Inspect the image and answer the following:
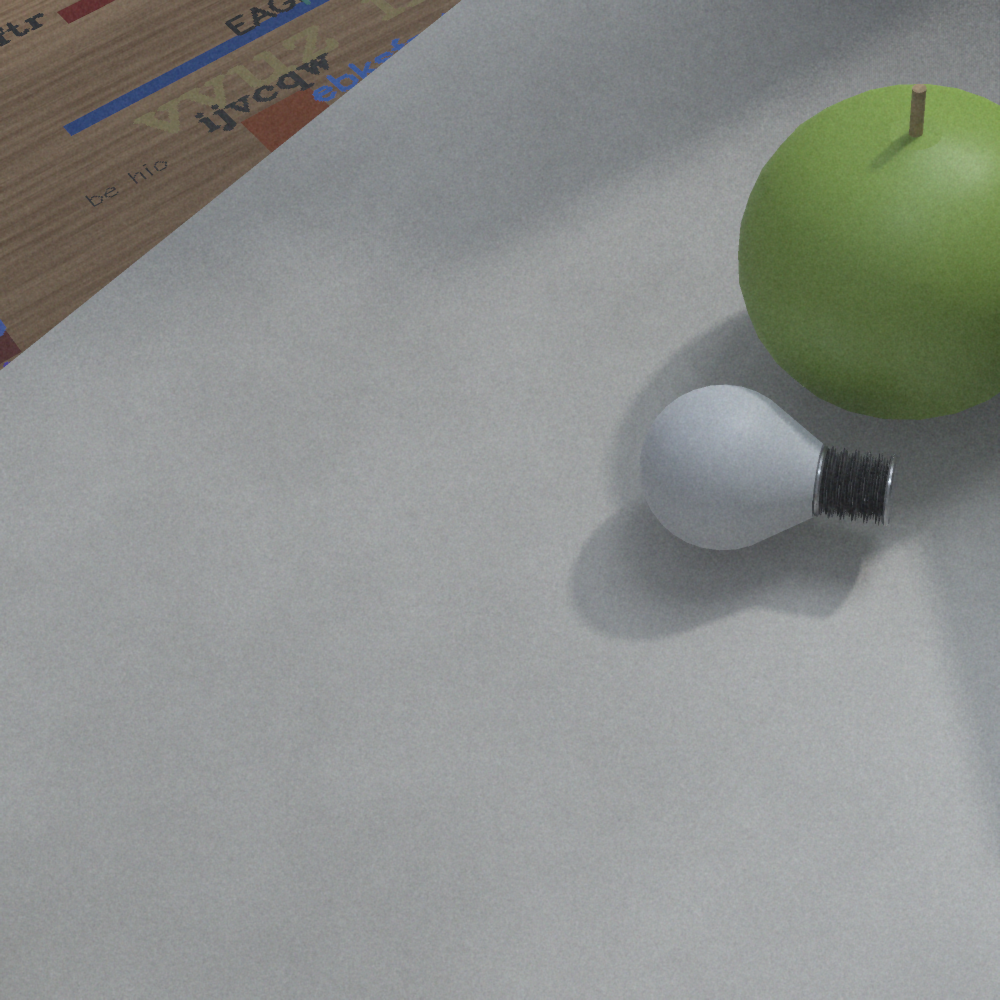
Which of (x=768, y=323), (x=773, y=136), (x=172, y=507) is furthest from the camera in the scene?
(x=773, y=136)

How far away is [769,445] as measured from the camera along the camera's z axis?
0.997 feet

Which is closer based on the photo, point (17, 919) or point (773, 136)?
point (17, 919)

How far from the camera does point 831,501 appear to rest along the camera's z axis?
0.309m

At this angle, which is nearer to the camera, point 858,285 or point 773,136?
point 858,285

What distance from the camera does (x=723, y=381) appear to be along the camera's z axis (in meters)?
0.352

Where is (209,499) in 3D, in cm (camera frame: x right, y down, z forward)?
(-6.2, 0.0, 35.2)

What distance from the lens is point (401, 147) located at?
41.4 centimetres

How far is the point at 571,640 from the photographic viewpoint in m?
0.317

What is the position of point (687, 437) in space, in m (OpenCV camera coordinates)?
(0.035, -0.012, 0.305)

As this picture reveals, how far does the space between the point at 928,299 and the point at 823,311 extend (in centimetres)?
1.9

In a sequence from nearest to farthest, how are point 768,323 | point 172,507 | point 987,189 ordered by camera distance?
point 987,189 < point 768,323 < point 172,507

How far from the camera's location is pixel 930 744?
293 millimetres

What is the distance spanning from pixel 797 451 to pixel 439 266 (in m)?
0.115

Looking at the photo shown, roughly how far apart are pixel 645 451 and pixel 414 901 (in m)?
0.094

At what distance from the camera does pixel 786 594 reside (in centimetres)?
31.7

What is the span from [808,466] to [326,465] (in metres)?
0.105

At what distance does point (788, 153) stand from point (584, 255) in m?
0.076

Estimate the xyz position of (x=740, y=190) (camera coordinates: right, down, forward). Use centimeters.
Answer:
(5.6, -7.3, 38.8)

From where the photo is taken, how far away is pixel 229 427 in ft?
1.193

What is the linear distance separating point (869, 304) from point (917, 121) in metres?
0.034

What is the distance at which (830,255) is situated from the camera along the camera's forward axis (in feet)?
0.985

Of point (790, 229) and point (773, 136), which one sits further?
point (773, 136)
